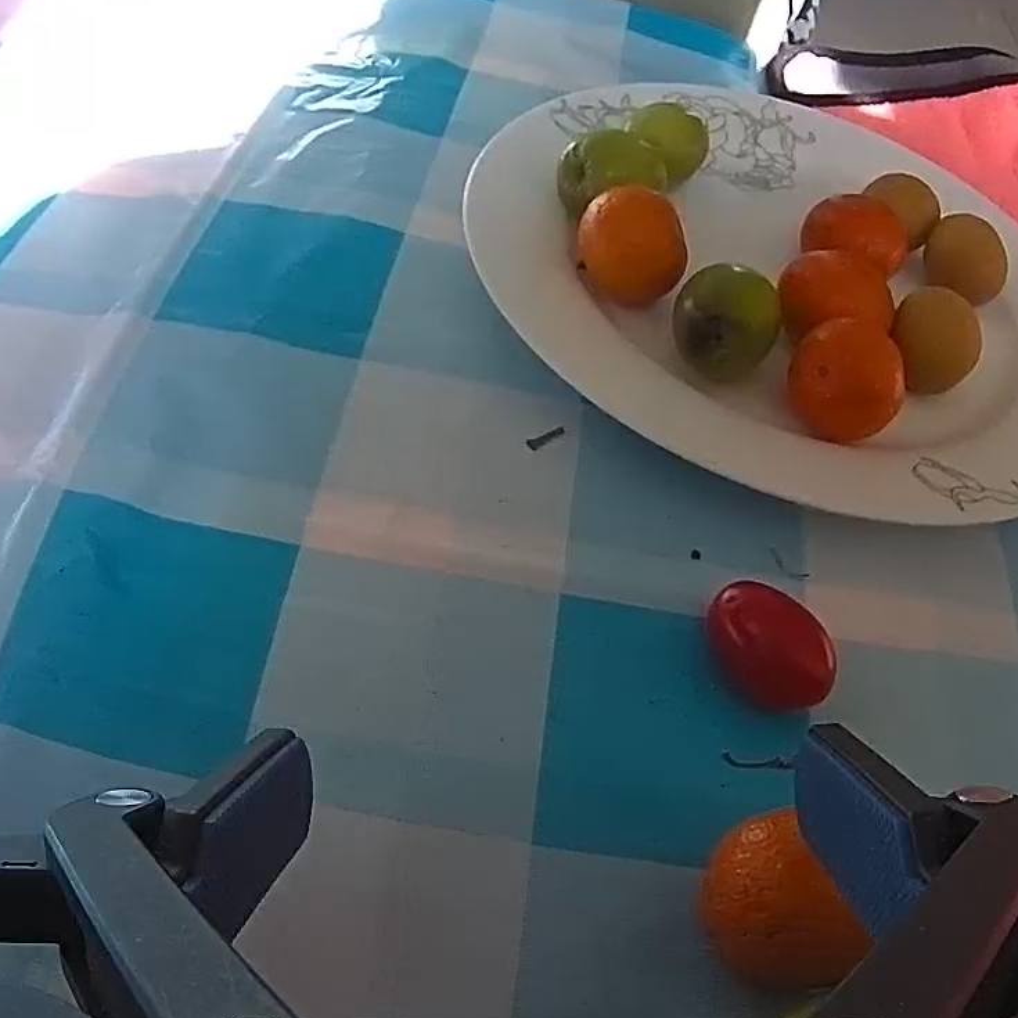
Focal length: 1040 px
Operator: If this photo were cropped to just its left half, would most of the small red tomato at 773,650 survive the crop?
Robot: no
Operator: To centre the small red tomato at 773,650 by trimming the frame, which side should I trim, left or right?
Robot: left
